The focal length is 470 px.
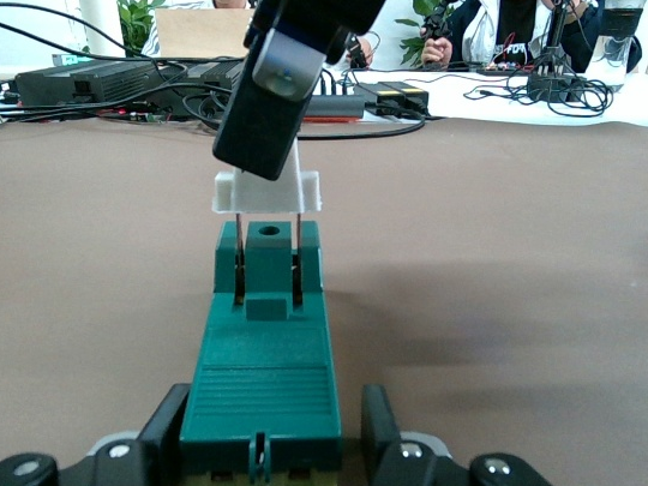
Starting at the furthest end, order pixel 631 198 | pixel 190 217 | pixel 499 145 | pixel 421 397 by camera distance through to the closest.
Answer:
pixel 499 145 > pixel 631 198 > pixel 190 217 > pixel 421 397

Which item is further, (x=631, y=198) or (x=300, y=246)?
(x=631, y=198)

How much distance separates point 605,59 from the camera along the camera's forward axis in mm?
943

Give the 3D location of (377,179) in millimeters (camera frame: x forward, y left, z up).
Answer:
(406, -46, 55)

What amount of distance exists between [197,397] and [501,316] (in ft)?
0.500

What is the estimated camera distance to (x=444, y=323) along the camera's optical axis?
218 mm

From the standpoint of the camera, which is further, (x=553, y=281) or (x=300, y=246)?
(x=553, y=281)

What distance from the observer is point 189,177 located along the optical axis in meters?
0.407

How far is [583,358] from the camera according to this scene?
19.7 centimetres

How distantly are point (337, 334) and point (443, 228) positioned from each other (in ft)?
0.453

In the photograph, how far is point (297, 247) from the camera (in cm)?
20.1

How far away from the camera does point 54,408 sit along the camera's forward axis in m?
0.167

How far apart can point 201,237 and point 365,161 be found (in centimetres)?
21.0

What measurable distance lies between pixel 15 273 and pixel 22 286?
0.018 m

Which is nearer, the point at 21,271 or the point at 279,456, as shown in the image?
the point at 279,456

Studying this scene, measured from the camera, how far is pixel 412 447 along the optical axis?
11.4cm

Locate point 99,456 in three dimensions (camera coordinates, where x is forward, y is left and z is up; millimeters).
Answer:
(110, 55, -52)

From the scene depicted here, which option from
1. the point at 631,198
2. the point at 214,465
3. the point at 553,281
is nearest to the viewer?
the point at 214,465

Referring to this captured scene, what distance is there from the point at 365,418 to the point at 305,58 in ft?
0.375

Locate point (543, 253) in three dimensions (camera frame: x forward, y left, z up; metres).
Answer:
(0.283, -0.133, -0.007)

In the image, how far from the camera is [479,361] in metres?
0.194

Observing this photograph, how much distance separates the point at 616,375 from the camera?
18.7cm

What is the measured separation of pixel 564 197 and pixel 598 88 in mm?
567
